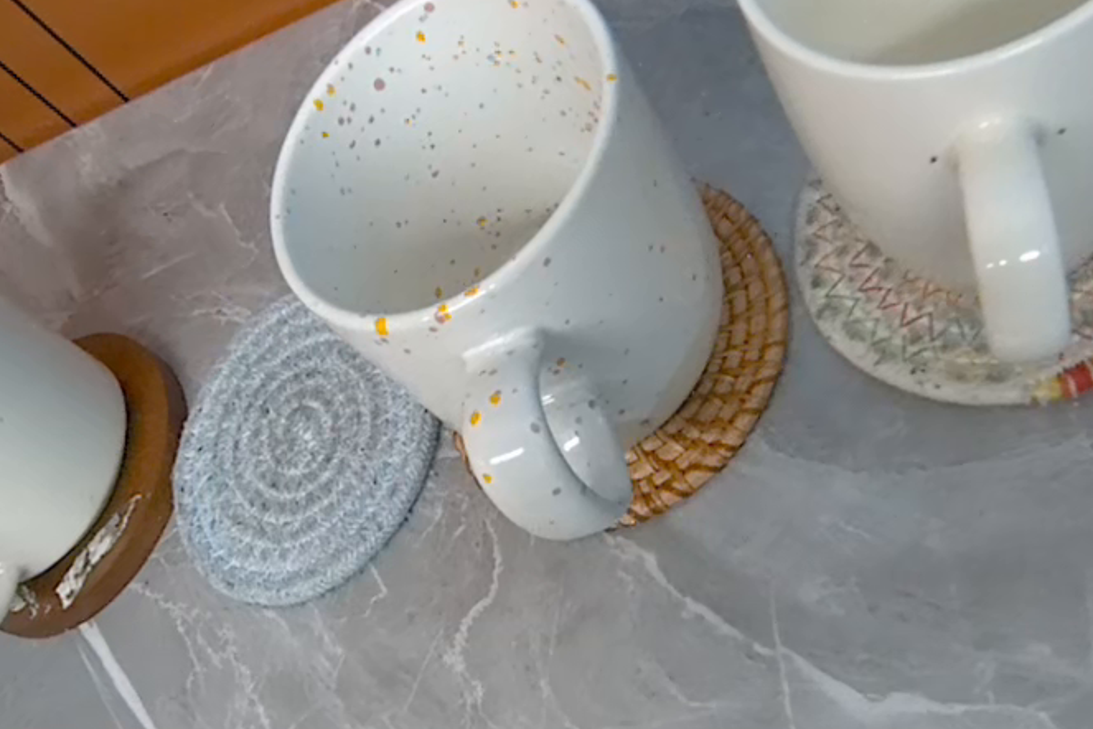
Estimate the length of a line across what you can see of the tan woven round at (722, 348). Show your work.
Physical size ~ 8.0 cm
Endpoints: (679, 503), (759, 221)
Size in pixels = sqrt((759 - 679)**2 + (503 - 221)**2) = 293 px
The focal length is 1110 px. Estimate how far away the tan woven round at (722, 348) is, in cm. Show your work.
Distance from the camera = focal length * physical size / size in pixels = 1110 * 8.0 / 293 = 30.3 cm
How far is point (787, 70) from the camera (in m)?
0.20
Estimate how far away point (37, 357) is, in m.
0.36
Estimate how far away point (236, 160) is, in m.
0.45
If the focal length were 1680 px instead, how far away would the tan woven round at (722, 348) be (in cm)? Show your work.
Distance from the camera = focal length * physical size / size in pixels = 1680 * 8.0 / 293 = 45.9 cm
